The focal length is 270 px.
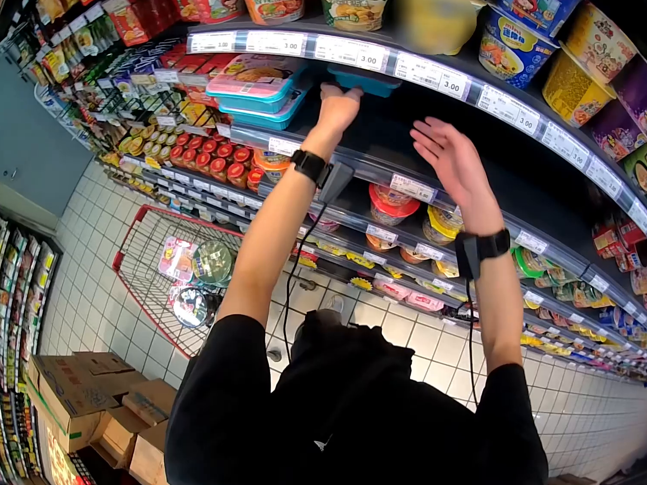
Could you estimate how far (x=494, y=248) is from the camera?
321mm

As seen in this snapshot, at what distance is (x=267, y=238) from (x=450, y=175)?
0.959 feet

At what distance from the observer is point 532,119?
0.243 metres

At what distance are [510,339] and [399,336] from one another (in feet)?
4.450

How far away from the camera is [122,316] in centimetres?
162.0

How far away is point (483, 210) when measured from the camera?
32.0cm

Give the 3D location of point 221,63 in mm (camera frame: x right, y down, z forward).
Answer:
(-248, -442, 510)

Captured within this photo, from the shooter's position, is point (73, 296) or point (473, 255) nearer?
point (473, 255)

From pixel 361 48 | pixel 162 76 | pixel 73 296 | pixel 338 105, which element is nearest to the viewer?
pixel 361 48

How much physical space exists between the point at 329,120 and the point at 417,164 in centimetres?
24.1

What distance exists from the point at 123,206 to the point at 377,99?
236.9 cm

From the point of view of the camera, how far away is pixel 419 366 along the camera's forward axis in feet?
5.159

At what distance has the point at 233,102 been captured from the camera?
0.479m

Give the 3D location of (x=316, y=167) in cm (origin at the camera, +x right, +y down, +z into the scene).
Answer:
(-1.0, -11.4, 39.2)

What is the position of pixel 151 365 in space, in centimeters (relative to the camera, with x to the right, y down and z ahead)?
(-122.7, 88.9, 146.3)

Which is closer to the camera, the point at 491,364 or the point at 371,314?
the point at 491,364

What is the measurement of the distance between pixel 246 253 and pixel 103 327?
2.184 meters

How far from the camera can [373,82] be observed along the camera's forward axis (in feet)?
1.800

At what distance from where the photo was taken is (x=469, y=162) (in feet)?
1.026

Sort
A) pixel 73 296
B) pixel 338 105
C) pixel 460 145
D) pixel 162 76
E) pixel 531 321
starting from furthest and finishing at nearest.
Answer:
pixel 73 296
pixel 531 321
pixel 162 76
pixel 338 105
pixel 460 145

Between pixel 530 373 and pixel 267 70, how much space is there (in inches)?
100.09

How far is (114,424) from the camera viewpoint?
0.776 meters

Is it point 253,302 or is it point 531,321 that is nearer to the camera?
point 253,302
